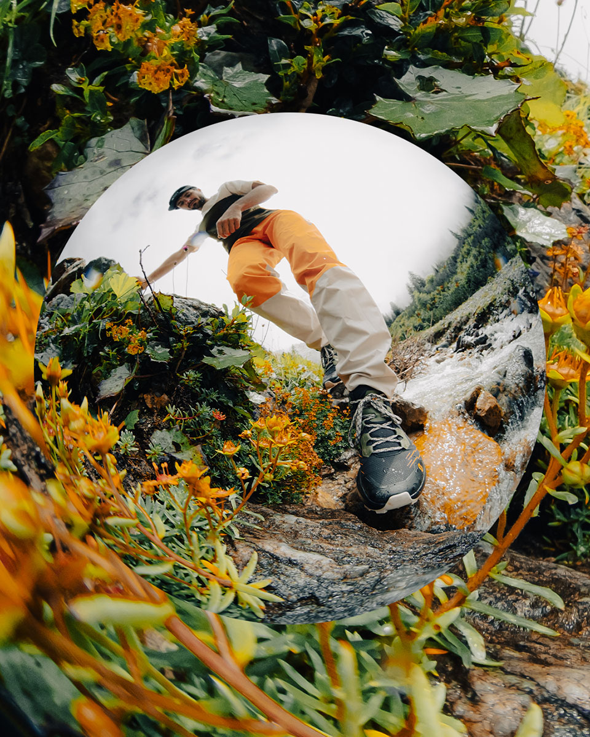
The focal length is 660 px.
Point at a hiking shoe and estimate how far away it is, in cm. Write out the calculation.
Position in the image: (383, 454)
Opposite edges: (364, 386), (398, 507)
Size in pixels = sqrt((398 - 364)^2 + (507 - 386)^2) = 126 px
Physical size: about 24.0 cm
Depth = focal length * physical size / size in pixels = 660 * 24.0 / 126 = 125.7 cm
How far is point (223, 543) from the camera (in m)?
1.278
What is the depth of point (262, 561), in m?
1.287
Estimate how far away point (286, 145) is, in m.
1.285
